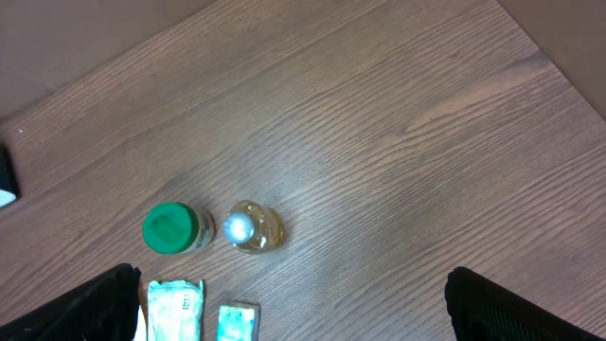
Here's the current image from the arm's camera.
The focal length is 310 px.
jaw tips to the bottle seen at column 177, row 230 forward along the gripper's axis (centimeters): 25
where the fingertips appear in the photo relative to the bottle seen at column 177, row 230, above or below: below
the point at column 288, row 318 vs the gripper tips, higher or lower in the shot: lower
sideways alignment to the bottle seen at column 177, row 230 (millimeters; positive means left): 156
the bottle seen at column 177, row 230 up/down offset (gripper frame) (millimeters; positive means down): 159
